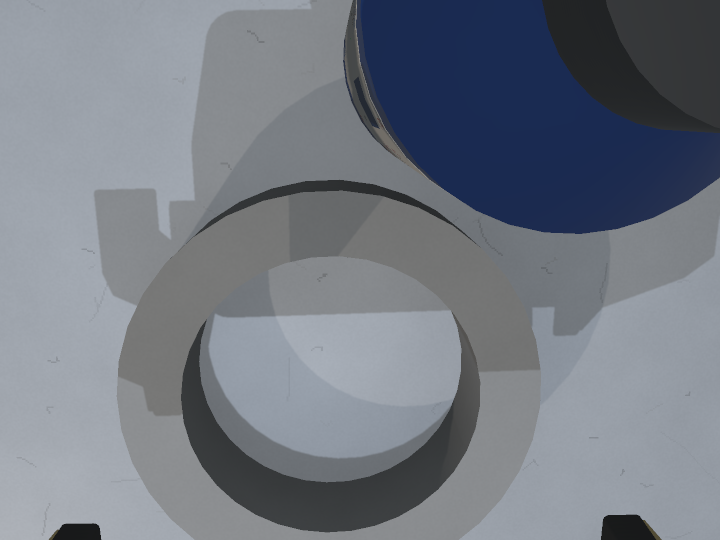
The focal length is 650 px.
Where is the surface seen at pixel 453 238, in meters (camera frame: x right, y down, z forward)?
(0.023, -0.008, 0.155)

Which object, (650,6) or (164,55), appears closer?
(650,6)

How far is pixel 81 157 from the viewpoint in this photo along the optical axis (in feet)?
0.557

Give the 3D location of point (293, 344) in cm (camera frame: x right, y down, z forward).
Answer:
(-1.9, 2.1, 18.5)

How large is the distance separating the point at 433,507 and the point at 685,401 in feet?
0.281

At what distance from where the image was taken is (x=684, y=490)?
0.668ft

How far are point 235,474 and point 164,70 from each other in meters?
0.110

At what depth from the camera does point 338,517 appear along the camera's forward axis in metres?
0.179

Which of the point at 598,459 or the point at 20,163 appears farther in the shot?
the point at 598,459

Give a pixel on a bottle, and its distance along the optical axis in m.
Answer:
(530,106), 0.069 m

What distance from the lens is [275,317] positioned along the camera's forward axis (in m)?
0.183

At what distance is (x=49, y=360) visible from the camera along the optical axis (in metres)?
0.183

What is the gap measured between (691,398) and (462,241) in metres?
0.097

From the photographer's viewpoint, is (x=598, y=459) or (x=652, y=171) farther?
(x=598, y=459)

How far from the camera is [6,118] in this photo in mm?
166

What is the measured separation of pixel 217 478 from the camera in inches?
6.72

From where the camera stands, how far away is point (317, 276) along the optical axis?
0.593 ft

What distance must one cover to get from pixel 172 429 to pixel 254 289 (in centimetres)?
4.3
